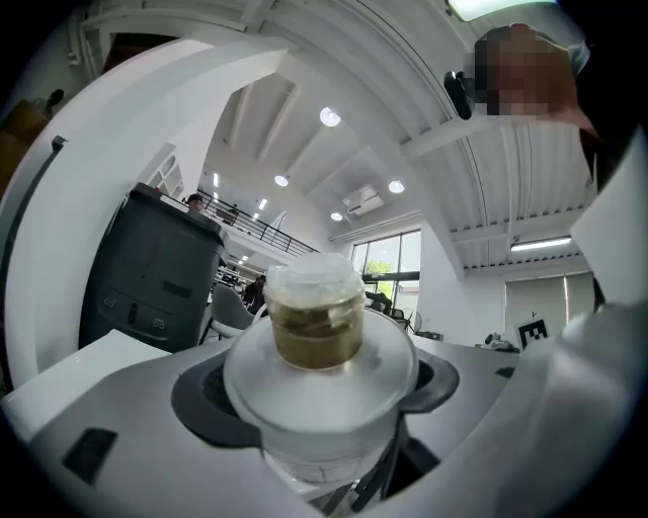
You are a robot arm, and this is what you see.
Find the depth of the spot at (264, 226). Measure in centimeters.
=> Approximately 621.1 centimeters.
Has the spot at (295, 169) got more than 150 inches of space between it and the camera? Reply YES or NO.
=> YES
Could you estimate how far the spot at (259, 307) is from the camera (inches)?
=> Depth: 103.9 inches.
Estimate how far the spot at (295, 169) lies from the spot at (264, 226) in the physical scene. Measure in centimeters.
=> 268.7 centimeters
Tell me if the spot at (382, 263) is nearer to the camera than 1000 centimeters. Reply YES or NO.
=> YES
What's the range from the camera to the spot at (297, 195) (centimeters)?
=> Somewhere near 675.7 centimeters.
